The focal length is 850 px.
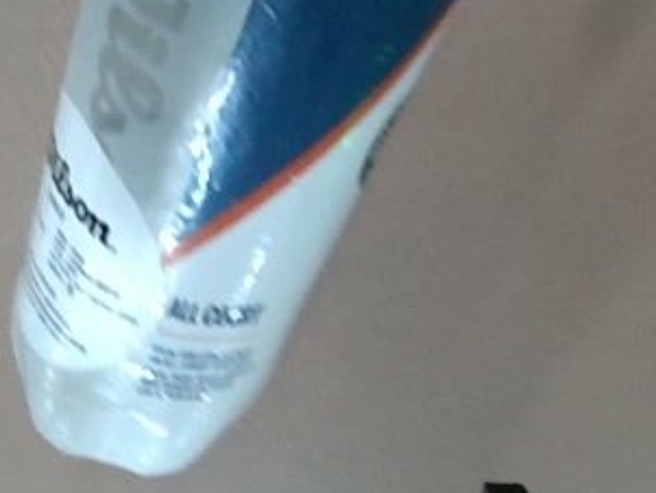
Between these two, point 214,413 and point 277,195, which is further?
point 214,413

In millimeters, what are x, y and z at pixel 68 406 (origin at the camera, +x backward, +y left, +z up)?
(-213, 66, -40)

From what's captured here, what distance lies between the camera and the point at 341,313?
284mm

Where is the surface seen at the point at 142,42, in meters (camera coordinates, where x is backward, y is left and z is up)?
(-0.154, 0.034, 0.038)

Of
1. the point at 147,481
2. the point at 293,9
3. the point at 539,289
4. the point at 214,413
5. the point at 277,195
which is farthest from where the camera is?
the point at 147,481

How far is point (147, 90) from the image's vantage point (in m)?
0.158

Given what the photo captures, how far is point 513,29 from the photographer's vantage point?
220 mm

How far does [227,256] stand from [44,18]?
97mm

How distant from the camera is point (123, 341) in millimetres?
195

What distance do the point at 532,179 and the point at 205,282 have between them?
111 millimetres

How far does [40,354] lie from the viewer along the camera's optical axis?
21.0 cm

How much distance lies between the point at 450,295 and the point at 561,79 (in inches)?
3.18

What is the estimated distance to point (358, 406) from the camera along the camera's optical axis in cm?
31.1

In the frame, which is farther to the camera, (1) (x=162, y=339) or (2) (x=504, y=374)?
(2) (x=504, y=374)

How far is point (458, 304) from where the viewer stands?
27.9 cm

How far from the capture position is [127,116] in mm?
163

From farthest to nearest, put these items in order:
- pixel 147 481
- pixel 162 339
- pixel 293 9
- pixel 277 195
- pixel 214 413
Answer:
pixel 147 481, pixel 214 413, pixel 162 339, pixel 277 195, pixel 293 9

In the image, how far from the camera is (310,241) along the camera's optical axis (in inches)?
7.27

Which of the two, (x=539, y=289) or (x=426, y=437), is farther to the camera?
(x=426, y=437)

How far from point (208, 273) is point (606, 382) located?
17.2 centimetres

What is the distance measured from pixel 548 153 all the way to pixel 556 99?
0.017m

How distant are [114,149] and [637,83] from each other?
0.462 ft

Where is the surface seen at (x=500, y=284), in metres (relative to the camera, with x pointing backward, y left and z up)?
(-0.272, -0.054, -0.012)
